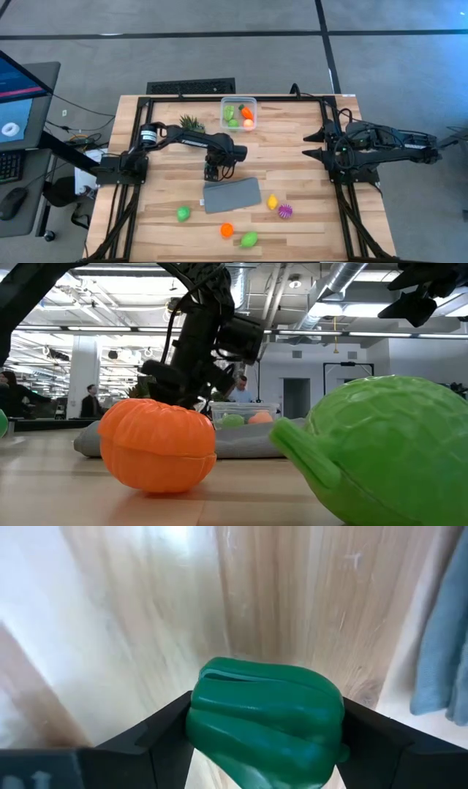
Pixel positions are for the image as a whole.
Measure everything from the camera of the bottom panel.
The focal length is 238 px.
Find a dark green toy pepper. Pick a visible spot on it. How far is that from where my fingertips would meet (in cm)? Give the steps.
Where the fingertips would meet: at (257, 701), depth: about 11.0 cm
Dark green toy pepper: at (267, 717), depth: about 7.5 cm
Ahead = object depth - fingertip depth = 7.5 - 11.0 = -3.5 cm
Right of the fingertips: about 0.0 cm
Down from the fingertips: about -0.1 cm
Straight-line distance = sqrt(ahead^2 + right^2 + down^2) = sqrt((-3.5)^2 + 0.0^2 + (-0.1)^2) = 3.5 cm
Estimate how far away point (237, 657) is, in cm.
11.3
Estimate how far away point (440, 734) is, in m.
0.15
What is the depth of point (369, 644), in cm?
10.8
